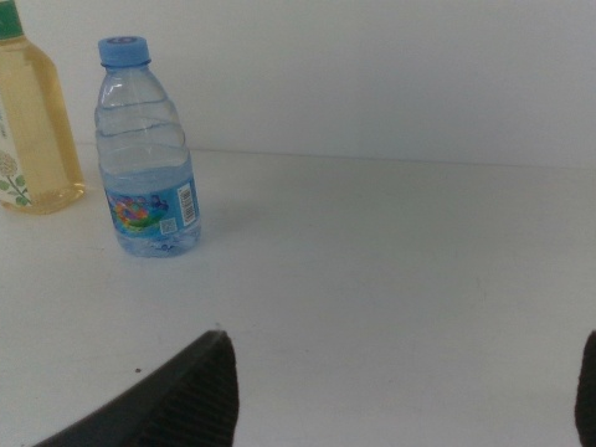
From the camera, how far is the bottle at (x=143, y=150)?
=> 40.3cm
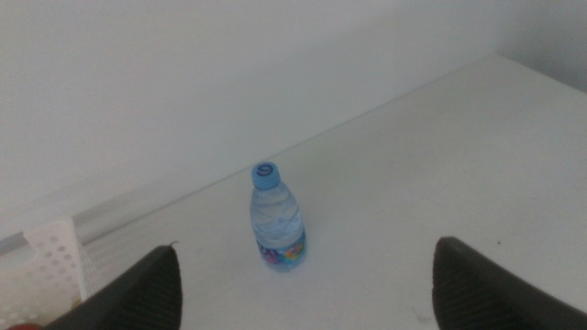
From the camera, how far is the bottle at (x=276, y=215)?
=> 47.8cm
